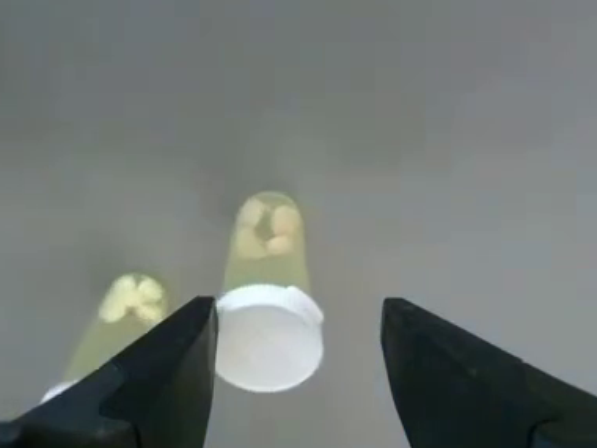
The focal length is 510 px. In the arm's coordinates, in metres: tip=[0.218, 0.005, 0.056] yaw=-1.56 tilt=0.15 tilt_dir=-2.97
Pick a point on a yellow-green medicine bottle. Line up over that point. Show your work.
Yellow-green medicine bottle: pixel (269, 357)
Spot straight below the gripper: (301, 318)
Error right in the picture ≈ -0.007 m
Error up in the picture ≈ -0.005 m
Picture right, in the arm's axes = (cos(yaw), sin(yaw)) = (cos(-1.56), sin(-1.56)) = (0.011, -1.000)
Picture up, in the arm's axes = (-sin(yaw), cos(yaw)) = (1.000, 0.011)
Move = error right * picture right + error up * picture up = -0.007 * (0.011, -1.000) + (-0.005) * (1.000, 0.011) = (-0.005, 0.007) m
New position = tip + move = (0.218, 0.005) + (-0.005, 0.007) = (0.213, 0.012) m
Length of the move = sqrt((-0.005)^2 + 0.007^2) = 0.009 m
Already lined up (within 0.02 m)? 0.009 < 0.02, so yes
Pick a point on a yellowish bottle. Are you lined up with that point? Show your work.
Yellowish bottle: pixel (132, 312)
Spot straight below the gripper: (301, 318)
Error right in the picture ≈ -0.048 m
Error up in the picture ≈ -0.032 m
Picture right, in the arm's axes = (cos(yaw), sin(yaw)) = (cos(-1.56), sin(-1.56)) = (0.011, -1.000)
Picture up, in the arm's axes = (-sin(yaw), cos(yaw)) = (1.000, 0.011)
Move = error right * picture right + error up * picture up = -0.048 * (0.011, -1.000) + (-0.032) * (1.000, 0.011) = (-0.033, 0.048) m
New position = tip + move = (0.218, 0.005) + (-0.033, 0.048) = (0.185, 0.053) m
Length of the move = sqrt((-0.033)^2 + 0.048^2) = 0.058 m
Lined up (within 0.02 m)? 0.058 >= 0.02, so no
